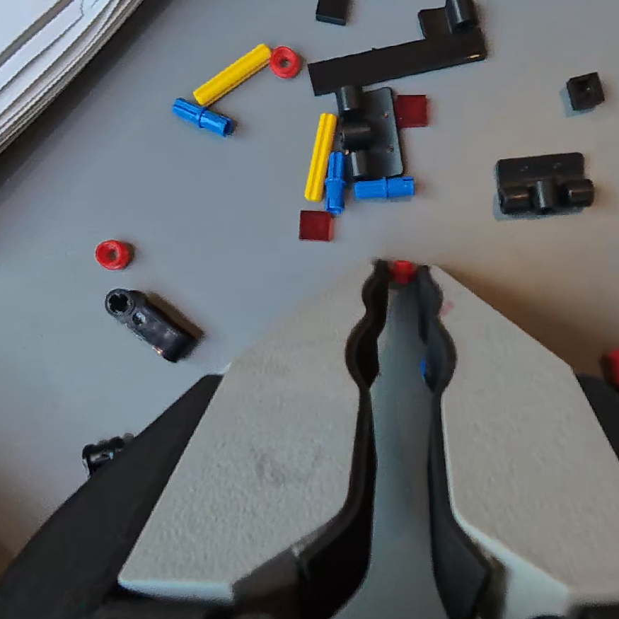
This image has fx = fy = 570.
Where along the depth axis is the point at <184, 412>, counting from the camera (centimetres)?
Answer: 9.2 cm.
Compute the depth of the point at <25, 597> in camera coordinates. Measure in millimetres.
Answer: 69 mm.
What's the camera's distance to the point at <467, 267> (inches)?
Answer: 5.9 in.
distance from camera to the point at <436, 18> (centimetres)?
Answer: 15.2 cm.
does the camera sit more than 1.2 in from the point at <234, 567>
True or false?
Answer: True.
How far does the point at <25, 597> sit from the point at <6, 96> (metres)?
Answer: 0.123 m.
